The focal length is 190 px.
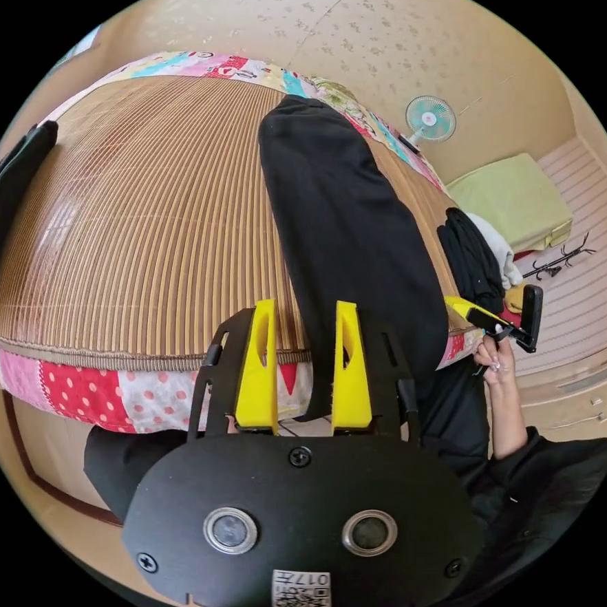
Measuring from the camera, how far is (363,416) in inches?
2.45

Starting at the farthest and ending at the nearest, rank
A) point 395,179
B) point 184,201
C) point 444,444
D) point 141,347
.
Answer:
point 395,179 → point 444,444 → point 184,201 → point 141,347

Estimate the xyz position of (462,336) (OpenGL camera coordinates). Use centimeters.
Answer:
(41.1, -8.5, -39.8)

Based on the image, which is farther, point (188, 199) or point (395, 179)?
point (395, 179)

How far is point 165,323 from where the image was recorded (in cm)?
13.7

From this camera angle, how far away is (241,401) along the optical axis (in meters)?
0.067

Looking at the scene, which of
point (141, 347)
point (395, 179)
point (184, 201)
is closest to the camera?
point (141, 347)

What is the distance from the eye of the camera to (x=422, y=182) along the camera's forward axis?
723 millimetres

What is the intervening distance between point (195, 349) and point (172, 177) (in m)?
0.216

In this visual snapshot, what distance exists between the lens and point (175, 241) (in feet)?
0.537

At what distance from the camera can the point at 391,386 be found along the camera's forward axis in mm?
71

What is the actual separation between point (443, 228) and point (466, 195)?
170.9 cm

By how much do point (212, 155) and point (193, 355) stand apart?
276 mm

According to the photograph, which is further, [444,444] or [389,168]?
[389,168]

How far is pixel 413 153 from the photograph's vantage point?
1.001 metres

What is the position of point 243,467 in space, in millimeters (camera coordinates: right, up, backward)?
(-17, -46, -42)

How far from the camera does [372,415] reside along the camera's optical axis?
0.062 m

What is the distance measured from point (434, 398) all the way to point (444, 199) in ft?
3.470

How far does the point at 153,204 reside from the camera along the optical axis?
0.163m

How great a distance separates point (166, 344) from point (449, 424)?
1.969ft

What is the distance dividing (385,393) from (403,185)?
2.368ft

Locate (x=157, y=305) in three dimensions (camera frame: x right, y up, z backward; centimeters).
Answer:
(-12.3, -0.2, -13.8)
